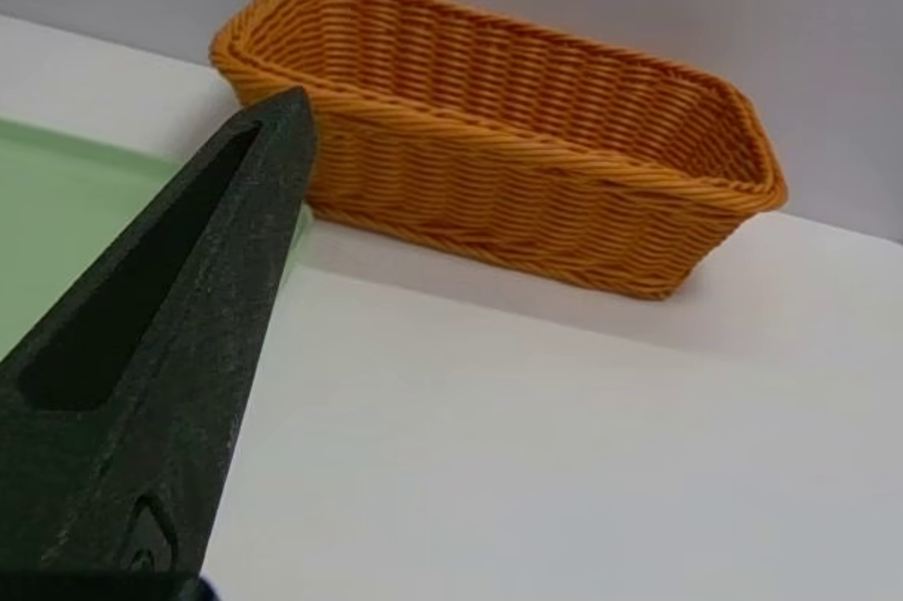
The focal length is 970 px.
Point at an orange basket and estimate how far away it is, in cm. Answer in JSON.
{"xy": [538, 150], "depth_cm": 45.1}
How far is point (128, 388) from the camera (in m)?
0.074
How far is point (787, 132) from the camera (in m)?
0.665
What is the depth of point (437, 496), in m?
0.356
